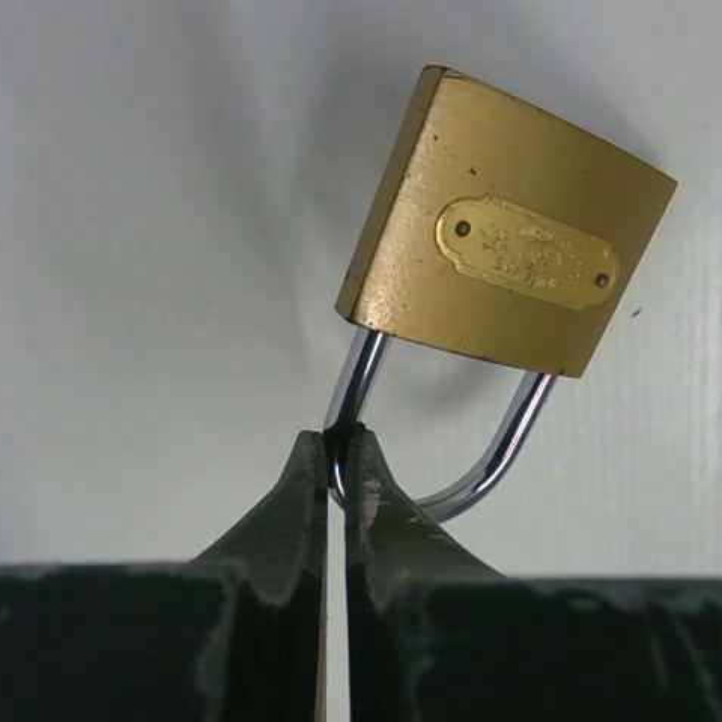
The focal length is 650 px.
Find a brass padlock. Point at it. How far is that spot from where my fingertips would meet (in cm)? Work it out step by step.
Where the fingertips would meet: at (340, 444), depth ~ 14.9 cm
Brass padlock: at (518, 209), depth ~ 12.4 cm
Forward = object depth - fingertip depth = 12.4 - 14.9 = -2.5 cm
Right of the fingertips ~ 3.4 cm
Down from the fingertips ~ -4.8 cm
Distance = sqrt(forward**2 + right**2 + down**2) = sqrt((-2.5)**2 + 3.4**2 + (-4.8)**2) = 6.4 cm
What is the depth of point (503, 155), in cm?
12.0
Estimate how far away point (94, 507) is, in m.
0.260
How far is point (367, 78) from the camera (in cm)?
16.2
